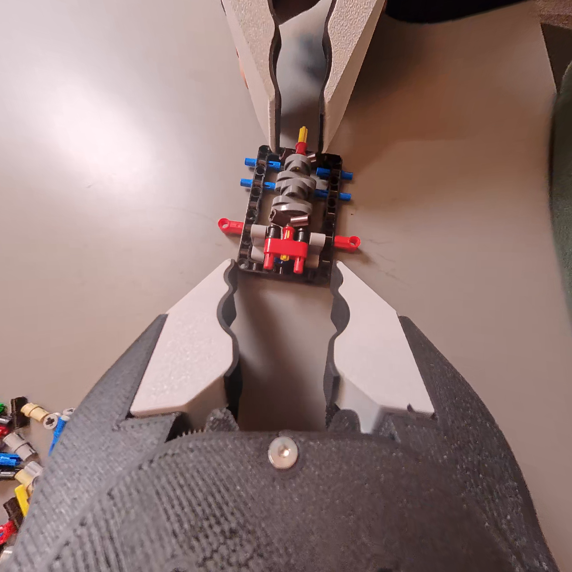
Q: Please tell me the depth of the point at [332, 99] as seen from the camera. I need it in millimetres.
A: That's 121 millimetres.
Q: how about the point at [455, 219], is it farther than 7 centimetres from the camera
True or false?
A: true
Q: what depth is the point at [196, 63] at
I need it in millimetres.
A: Approximately 184 millimetres.
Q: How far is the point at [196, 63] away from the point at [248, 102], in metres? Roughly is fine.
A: I'd say 0.05 metres.
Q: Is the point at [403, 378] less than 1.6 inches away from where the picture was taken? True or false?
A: false
